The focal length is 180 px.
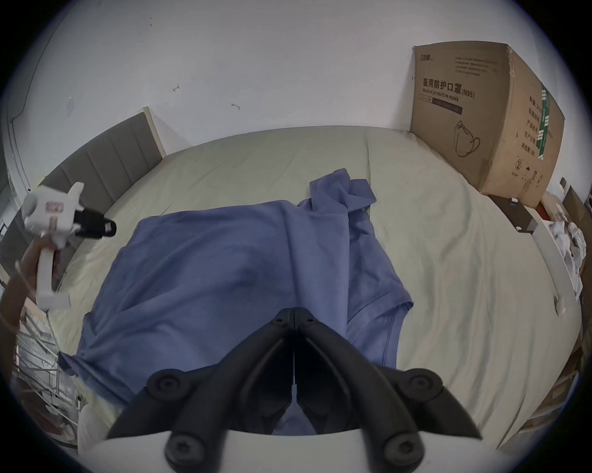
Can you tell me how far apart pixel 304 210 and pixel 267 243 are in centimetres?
8.5

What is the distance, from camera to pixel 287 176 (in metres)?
0.428

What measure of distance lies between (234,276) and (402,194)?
363 mm

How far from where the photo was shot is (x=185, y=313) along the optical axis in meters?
0.208

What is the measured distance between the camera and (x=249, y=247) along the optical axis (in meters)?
0.271

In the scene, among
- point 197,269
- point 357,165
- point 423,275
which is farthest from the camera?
point 357,165

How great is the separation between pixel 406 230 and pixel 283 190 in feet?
0.848

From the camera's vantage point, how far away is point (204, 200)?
402 millimetres

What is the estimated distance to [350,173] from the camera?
0.415 meters

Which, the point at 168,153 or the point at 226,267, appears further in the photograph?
the point at 168,153

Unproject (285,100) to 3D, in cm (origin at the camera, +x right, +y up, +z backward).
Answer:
(-4.9, 66.6, -72.0)

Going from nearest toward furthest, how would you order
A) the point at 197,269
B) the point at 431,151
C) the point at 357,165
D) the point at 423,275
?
the point at 423,275
the point at 197,269
the point at 357,165
the point at 431,151

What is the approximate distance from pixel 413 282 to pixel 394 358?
0.106 metres

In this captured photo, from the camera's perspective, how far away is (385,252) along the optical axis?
0.242m

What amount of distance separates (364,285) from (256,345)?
0.588 feet

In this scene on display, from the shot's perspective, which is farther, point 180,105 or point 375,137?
point 180,105

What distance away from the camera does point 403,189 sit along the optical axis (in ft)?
1.164

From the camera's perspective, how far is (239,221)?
30.8cm

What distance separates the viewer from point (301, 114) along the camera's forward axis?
2.530 ft

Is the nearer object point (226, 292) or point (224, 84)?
point (226, 292)

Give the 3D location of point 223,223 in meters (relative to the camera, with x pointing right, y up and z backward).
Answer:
(-0.130, 0.023, -0.309)

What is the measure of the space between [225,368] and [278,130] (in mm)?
918

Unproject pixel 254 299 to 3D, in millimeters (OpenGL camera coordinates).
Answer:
(-54, -80, -220)
